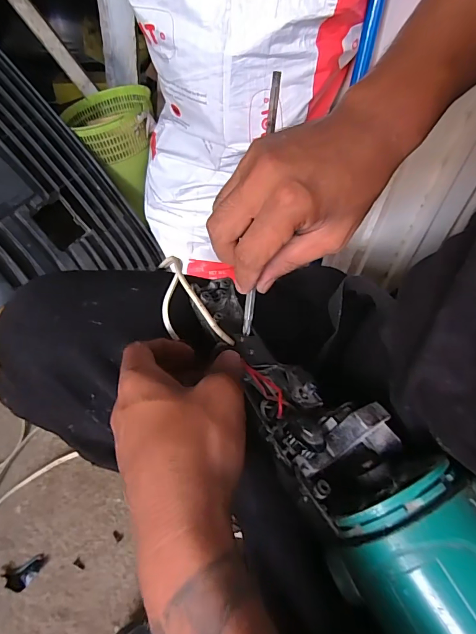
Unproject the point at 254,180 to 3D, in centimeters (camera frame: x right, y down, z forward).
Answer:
(0.8, -8.0, 21.5)

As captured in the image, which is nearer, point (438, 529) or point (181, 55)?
point (438, 529)

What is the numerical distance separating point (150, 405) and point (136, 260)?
659 millimetres

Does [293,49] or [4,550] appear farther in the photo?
[4,550]

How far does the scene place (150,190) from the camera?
753mm

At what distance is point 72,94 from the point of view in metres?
0.998

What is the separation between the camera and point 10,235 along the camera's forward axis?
0.622 metres

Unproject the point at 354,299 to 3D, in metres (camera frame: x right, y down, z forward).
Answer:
(0.101, -0.020, 0.360)

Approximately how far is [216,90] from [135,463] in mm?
516

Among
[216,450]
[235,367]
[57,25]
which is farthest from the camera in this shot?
[57,25]

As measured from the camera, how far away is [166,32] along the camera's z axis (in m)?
0.482

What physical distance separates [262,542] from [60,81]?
4.022 ft

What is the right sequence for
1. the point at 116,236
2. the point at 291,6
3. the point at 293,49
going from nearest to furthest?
the point at 291,6
the point at 293,49
the point at 116,236

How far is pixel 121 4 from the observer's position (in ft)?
2.312

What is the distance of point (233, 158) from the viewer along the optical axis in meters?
0.602

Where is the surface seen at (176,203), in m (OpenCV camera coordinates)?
(-0.129, -0.235, 0.737)

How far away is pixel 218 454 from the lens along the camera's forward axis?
183 millimetres

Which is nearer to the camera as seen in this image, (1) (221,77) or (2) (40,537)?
(1) (221,77)

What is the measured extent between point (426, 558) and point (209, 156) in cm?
59.7

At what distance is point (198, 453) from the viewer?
17.9 cm

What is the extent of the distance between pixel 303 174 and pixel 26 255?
0.604 meters

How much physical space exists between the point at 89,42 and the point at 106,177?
0.579 meters

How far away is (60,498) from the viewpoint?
58.8 cm
